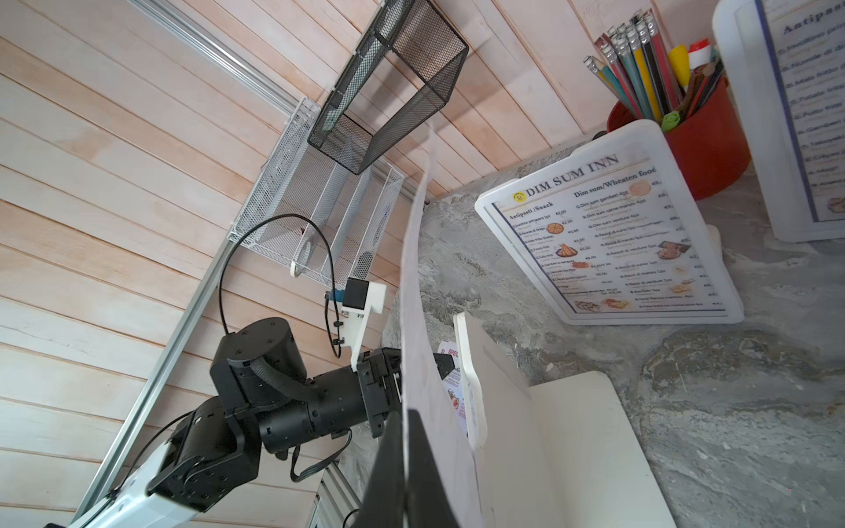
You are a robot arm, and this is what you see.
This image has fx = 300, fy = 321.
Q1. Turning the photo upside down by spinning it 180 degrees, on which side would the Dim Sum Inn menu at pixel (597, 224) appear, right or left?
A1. Left.

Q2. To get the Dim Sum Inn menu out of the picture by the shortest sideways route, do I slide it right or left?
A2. Right.

